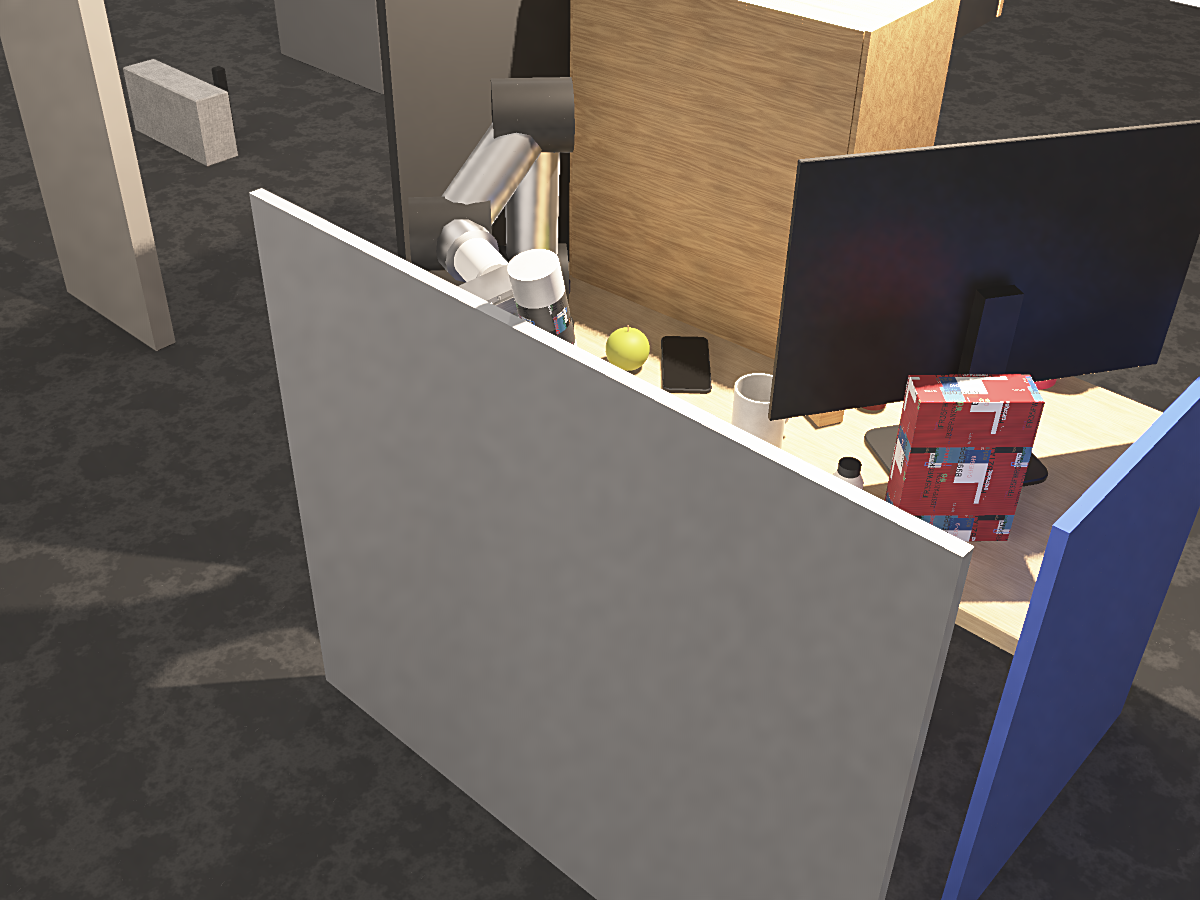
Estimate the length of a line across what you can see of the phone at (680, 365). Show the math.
Physical size: about 7.3 cm
Endpoints: (662, 365), (709, 365)
Size in pixels = 709 - 662 = 47 px
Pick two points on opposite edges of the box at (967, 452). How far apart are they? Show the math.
Physical size: about 16.5 cm
Endpoints: (896, 438), (1027, 464)
Size in pixels = sqrt((1027 - 896)^2 + (464 - 438)^2) = 134 px
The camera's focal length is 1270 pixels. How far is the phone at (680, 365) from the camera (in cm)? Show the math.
Depth = focal length * physical size / size in pixels = 1270 * 7.3 / 47 = 197.3 cm
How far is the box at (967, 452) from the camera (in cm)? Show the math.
Depth = focal length * physical size / size in pixels = 1270 * 16.5 / 134 = 156.4 cm
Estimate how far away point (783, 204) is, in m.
1.87
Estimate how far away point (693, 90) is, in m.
1.88
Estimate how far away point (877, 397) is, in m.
1.70
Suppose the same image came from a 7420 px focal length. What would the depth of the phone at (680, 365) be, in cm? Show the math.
Depth = focal length * physical size / size in pixels = 7420 * 7.3 / 47 = 1152.5 cm
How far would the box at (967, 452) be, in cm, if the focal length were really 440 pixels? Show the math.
Depth = focal length * physical size / size in pixels = 440 * 16.5 / 134 = 54.2 cm
